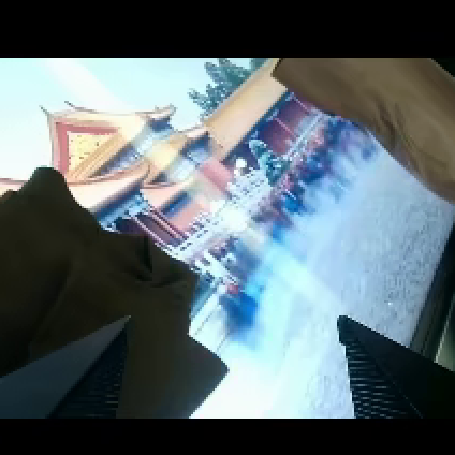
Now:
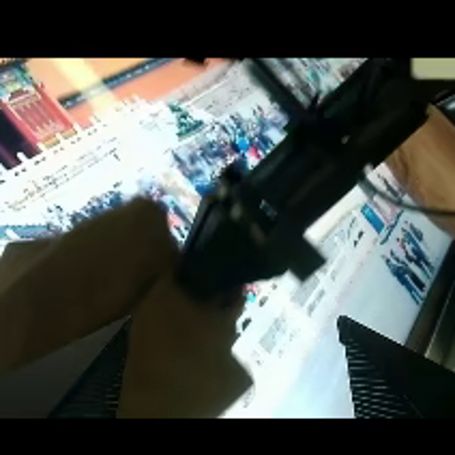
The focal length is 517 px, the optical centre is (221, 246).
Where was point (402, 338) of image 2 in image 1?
[404, 340]
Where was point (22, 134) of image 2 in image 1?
out of view
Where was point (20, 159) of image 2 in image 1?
out of view
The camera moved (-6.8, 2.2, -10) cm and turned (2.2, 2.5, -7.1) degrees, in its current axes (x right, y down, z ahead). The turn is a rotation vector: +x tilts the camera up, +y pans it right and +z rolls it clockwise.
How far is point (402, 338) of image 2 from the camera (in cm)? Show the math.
In image 1: (404, 340)
Lens distortion: small
Without the rotation = (404, 340) rotated by (-2.2, -2.5, 7.1) degrees = (366, 380)
Disparity in y = 380 - 338 = 42 px
Pixels from centre = 380 - 246 = 134 px
Depth = (focal length * move down - pixels from centre * move ahead) / disparity = (517 * 2.2 - 134 * (-10)) / 42 = (1137.4 - (-1340)) / 42 = 2477.4 / 42 = 59.0 cm
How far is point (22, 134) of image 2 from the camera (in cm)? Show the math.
In image 1: out of view, so can't triangulate
Estimated depth ~ 42.1 cm
